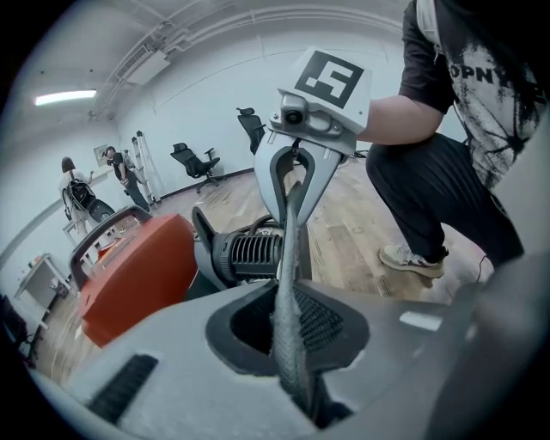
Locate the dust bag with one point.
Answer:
[288,283]

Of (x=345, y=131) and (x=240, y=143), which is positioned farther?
(x=240, y=143)

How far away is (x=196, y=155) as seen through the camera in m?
2.456

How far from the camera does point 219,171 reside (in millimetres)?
2677

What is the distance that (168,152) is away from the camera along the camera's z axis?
7.795ft

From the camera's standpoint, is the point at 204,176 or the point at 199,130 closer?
the point at 199,130

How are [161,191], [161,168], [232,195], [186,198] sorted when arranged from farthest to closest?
[161,191] → [161,168] → [186,198] → [232,195]

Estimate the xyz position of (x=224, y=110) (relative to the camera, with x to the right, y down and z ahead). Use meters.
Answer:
(-1.030, -2.087, 1.959)

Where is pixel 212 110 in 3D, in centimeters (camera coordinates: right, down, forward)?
(-128.9, -213.3, 194.5)

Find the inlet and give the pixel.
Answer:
(253, 253)

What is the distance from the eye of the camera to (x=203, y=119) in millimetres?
2029

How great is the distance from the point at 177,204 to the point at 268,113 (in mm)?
2363

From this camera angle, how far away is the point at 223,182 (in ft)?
7.990

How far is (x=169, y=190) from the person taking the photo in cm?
295.3

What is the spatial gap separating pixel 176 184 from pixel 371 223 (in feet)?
13.189

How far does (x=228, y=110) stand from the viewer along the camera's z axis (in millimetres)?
1963

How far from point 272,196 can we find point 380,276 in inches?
21.97

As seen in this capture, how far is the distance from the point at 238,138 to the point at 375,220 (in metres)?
2.655

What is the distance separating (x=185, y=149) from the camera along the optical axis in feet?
7.466
